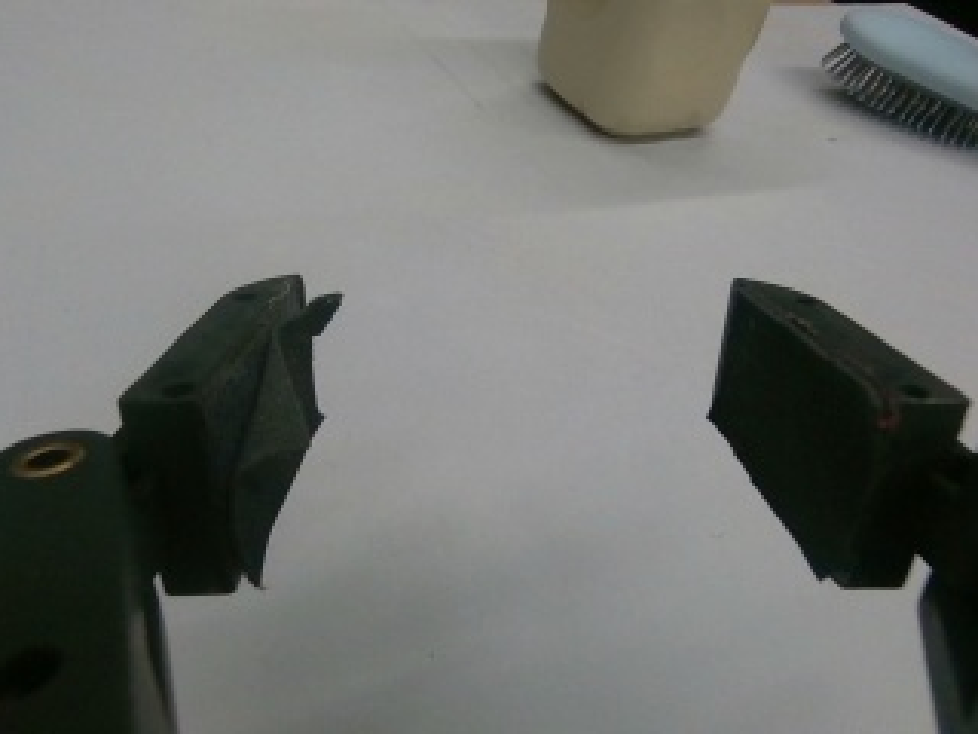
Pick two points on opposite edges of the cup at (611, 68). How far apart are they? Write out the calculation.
Physical size: about 9.5 cm
Edges: (539, 68), (741, 68)
Apparent size = 741 - 539 = 202 px
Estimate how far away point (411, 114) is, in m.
0.302
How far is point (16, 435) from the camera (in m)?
0.152
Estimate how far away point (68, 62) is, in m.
0.283
